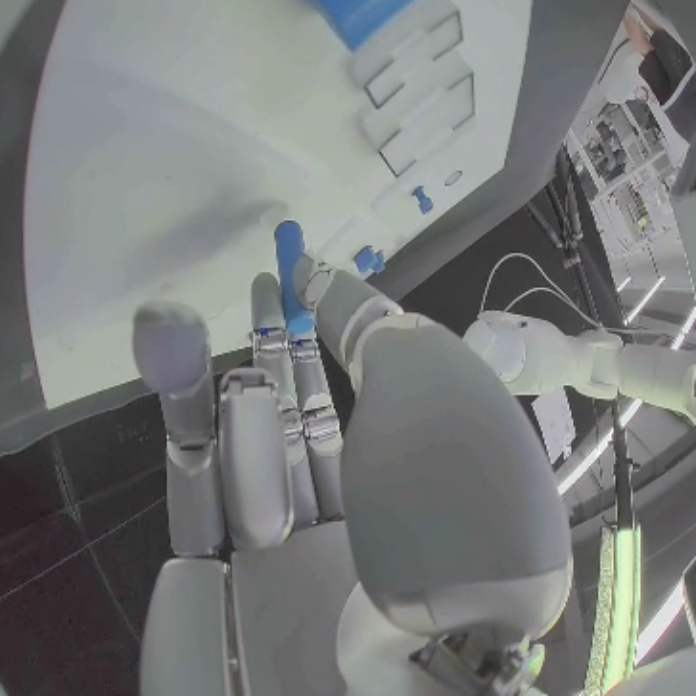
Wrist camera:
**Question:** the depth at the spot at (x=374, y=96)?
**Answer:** 10.7 centimeters

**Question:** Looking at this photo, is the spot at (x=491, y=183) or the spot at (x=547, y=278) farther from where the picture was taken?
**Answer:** the spot at (x=547, y=278)

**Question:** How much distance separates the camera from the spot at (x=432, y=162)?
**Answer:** 18.8 centimeters

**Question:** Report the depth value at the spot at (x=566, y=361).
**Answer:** 37.3 centimeters

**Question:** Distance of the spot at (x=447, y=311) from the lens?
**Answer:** 67.8 centimeters

